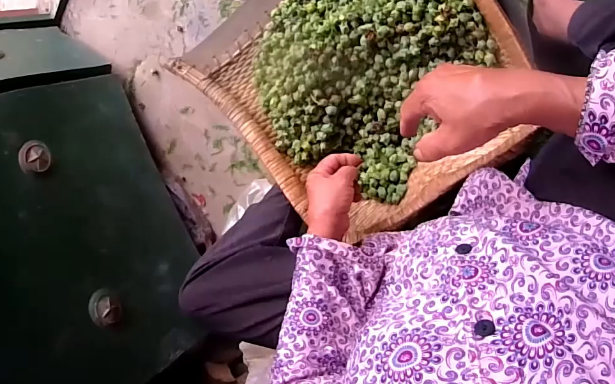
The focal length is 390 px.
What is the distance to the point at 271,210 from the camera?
24.96 inches

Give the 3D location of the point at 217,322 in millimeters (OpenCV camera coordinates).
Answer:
(-126, 185, 522)

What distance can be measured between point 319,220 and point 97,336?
25.55 inches

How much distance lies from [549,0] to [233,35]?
511 millimetres

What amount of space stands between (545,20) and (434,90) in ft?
1.11

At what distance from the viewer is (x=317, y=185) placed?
492mm

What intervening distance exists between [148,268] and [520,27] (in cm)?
93.1

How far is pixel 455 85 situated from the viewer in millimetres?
270

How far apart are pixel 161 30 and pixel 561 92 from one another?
0.95m

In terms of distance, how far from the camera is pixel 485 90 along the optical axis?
0.25 meters

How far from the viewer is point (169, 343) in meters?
0.86

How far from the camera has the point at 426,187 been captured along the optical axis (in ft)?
1.70

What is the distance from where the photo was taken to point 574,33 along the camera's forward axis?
0.36 m

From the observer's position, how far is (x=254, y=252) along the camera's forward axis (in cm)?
57.1

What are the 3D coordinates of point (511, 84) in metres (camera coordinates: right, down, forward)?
(0.142, -0.072, 0.239)

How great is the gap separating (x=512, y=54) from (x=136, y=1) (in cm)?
96.0

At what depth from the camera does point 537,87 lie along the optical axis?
22.7cm

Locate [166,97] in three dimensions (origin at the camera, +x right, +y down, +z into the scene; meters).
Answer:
(-0.375, -0.247, 0.972)
